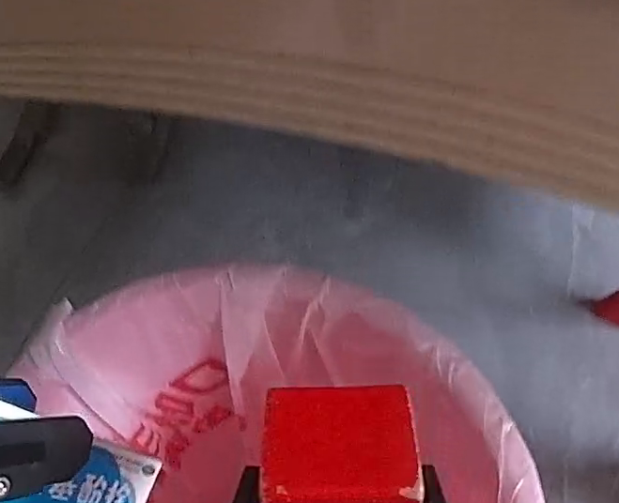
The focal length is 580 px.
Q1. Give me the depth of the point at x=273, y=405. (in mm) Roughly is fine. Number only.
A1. 114

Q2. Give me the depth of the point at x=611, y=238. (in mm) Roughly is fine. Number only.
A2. 550

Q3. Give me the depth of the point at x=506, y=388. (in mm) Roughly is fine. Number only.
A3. 481

